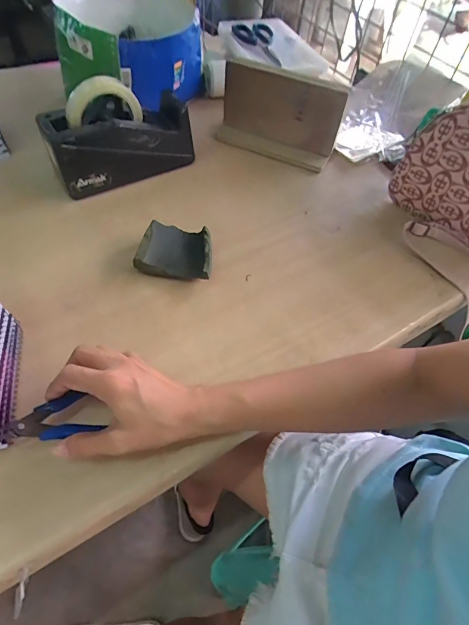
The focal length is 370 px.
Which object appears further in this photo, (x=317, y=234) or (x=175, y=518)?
(x=175, y=518)

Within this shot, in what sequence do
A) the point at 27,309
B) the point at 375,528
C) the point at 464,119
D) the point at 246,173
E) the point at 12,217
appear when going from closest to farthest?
the point at 375,528 → the point at 27,309 → the point at 464,119 → the point at 12,217 → the point at 246,173

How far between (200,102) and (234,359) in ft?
1.83

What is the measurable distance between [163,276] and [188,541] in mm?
948

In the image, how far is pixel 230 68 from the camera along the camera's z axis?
0.58m

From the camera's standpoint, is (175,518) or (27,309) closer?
(27,309)

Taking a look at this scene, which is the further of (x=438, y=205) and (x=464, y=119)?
(x=438, y=205)

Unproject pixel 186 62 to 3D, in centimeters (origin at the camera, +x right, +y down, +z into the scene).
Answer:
(-8.2, -42.4, 62.9)

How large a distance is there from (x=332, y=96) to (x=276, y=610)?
2.261 feet

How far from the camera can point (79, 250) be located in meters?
0.48

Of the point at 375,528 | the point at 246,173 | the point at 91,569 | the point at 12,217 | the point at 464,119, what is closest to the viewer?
the point at 375,528

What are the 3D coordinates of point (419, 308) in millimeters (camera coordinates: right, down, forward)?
(233, -5, 466)

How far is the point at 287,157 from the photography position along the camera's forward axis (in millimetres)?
633

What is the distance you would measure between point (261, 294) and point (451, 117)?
1.106 ft

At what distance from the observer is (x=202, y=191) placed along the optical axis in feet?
1.88

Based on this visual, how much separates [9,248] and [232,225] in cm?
29.4

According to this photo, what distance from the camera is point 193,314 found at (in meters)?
0.43

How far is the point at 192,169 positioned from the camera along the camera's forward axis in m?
0.60

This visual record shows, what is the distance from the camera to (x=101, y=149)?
1.647 feet

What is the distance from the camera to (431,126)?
1.636 feet

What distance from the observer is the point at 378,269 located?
19.63 inches

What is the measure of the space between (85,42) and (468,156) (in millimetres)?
566

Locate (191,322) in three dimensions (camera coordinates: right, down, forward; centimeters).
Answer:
(-4.9, 1.2, 42.1)
